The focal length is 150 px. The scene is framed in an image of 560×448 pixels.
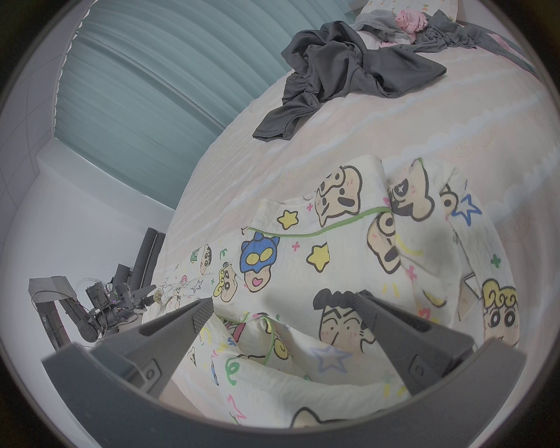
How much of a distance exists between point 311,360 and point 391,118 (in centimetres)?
24.2

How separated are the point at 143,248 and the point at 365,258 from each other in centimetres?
248.7

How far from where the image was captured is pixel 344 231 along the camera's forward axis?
0.325ft

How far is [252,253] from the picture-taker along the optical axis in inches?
5.57

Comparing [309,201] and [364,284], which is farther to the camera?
[309,201]

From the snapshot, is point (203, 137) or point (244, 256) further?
point (203, 137)

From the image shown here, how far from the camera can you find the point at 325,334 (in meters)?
0.08

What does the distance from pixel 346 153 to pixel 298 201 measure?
0.249 feet

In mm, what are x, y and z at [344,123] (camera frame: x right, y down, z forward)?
(87, -135, 168)

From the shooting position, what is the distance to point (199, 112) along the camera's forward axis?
1.11 m

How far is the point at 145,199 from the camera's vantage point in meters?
1.83

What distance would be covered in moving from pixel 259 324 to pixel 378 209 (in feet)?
0.42

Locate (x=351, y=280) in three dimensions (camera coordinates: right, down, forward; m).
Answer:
(0.045, 0.035, 0.086)

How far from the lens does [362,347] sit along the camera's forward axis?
68mm

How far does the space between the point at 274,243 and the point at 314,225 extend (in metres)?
0.04

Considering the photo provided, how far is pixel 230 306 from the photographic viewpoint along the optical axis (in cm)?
13.9

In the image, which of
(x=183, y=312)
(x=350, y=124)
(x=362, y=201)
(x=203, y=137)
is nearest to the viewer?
(x=183, y=312)

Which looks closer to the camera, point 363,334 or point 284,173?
point 363,334

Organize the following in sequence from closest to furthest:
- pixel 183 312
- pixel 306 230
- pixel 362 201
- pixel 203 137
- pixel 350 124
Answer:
pixel 183 312 → pixel 362 201 → pixel 306 230 → pixel 350 124 → pixel 203 137

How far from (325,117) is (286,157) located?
0.09 meters

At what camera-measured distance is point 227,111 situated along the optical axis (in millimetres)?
1146

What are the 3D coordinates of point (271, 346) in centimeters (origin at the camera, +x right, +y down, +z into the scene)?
(-0.6, 9.1, 9.4)

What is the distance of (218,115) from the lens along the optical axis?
3.823 feet
